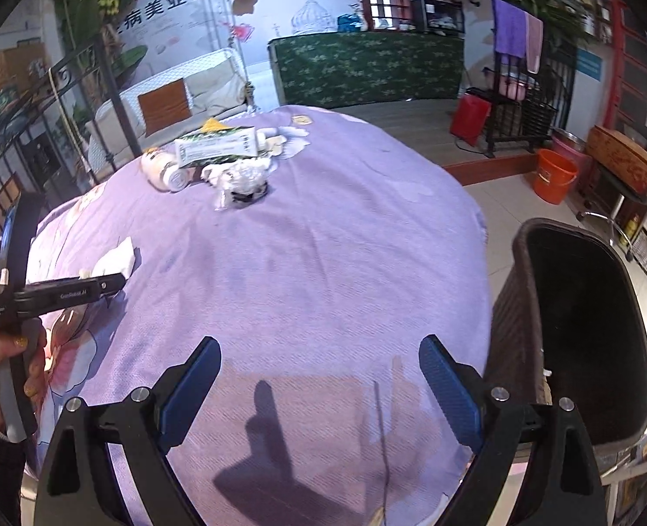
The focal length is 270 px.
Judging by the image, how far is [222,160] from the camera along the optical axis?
1.121ft

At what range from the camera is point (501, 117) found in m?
1.176

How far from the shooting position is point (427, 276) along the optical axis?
0.607 feet

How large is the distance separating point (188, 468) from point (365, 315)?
0.500ft

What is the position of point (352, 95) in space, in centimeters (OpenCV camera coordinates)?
(26.2, -150.4, 206.7)

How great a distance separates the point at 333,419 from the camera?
0.128 metres

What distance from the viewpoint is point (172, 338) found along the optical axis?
0.172 m

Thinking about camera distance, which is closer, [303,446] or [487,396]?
[487,396]

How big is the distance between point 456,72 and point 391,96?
858 mm

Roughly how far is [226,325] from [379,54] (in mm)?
2593

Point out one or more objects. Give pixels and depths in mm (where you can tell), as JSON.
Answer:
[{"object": "dark trash bin", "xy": [581, 325]}, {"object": "red box", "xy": [471, 114], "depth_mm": 1320}, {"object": "metal rack", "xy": [521, 112], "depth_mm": 1189}, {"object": "white bench", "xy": [134, 96], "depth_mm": 1325}, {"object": "orange bucket", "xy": [555, 181]}]

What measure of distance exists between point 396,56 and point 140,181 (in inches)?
98.16

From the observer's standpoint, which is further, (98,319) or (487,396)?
(98,319)

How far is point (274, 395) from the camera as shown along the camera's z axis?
0.140m

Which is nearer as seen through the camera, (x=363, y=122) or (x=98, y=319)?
(x=98, y=319)

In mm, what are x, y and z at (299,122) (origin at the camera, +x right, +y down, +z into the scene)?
(-41, -239, 411)

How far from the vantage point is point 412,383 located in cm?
13.9

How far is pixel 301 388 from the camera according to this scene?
14.1 centimetres
